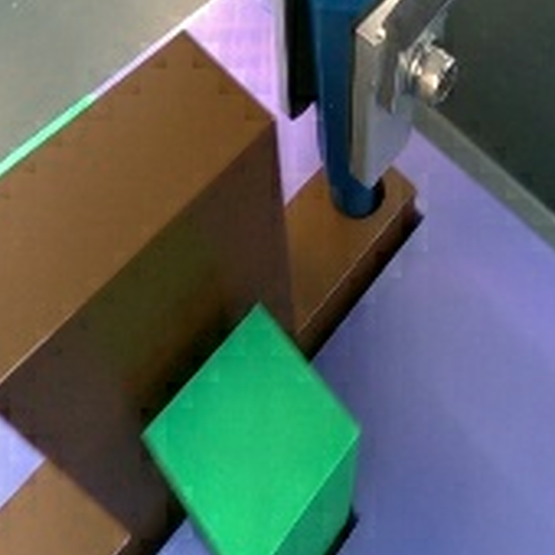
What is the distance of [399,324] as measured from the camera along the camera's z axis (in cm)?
16.6

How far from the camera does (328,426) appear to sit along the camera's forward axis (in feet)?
0.327

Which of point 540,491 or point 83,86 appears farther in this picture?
point 83,86

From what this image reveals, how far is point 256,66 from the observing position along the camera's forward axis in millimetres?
218

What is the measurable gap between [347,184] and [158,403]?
7.9 cm

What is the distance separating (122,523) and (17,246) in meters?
0.063

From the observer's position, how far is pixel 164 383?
11.0cm

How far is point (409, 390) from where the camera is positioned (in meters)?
0.157

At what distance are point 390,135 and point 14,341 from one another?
95 millimetres

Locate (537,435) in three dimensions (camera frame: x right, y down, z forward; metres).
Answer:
(0.077, 0.035, 0.149)

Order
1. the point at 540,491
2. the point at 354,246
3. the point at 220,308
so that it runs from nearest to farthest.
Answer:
the point at 220,308, the point at 540,491, the point at 354,246

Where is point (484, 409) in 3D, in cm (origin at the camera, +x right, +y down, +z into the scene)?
(6.3, 3.0, 15.3)

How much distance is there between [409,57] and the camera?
0.351 ft

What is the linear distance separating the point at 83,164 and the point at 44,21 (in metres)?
0.272

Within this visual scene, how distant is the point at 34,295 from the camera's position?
0.085m

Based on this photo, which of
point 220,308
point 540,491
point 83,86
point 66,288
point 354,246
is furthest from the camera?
point 83,86

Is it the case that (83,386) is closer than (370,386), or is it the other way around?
(83,386)

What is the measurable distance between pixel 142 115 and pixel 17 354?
0.039 metres

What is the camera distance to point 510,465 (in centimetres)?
14.6

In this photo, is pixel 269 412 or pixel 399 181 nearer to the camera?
pixel 269 412

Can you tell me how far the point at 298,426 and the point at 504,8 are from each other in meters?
0.198

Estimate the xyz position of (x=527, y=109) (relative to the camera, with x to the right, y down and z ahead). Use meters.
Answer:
(0.121, -0.061, 0.233)

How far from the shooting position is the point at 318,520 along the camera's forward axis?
10.8cm
